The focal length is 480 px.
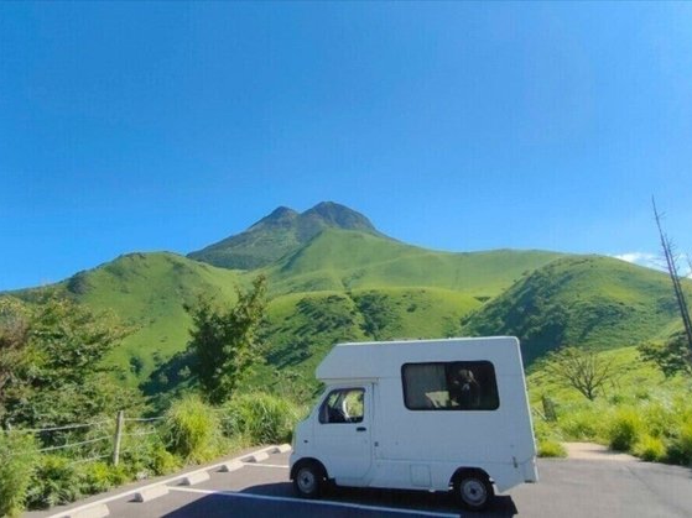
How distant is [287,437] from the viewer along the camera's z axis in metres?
14.7

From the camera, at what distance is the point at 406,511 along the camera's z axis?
7.48m

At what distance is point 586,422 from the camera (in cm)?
1614

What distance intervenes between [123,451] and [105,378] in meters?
8.14

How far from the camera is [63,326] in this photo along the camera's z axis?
15.6 m

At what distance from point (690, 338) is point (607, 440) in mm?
28890

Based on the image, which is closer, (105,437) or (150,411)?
(105,437)

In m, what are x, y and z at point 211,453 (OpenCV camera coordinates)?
(-3.38, 4.83, 11.58)

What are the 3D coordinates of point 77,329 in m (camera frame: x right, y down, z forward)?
(-9.58, 2.52, 16.07)

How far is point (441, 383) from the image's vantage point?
26.0 ft

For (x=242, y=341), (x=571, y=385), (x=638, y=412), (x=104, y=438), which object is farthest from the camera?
(x=571, y=385)

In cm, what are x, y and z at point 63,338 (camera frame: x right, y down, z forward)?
(-972, 273, 1546)

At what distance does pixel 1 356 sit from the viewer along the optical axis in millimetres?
8406

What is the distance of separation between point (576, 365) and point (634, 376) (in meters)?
8.01

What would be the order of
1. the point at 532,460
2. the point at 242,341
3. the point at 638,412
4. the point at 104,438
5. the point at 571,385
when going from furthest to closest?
the point at 571,385
the point at 242,341
the point at 638,412
the point at 104,438
the point at 532,460

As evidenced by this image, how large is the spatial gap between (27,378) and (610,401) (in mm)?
20634

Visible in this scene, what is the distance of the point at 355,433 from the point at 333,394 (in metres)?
0.74

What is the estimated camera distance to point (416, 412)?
7879 mm

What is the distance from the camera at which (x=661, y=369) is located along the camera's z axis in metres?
43.5

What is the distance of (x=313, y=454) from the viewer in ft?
27.2

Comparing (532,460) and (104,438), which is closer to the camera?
(532,460)

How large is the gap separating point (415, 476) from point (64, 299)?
1547 centimetres

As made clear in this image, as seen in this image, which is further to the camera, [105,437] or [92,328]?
[92,328]
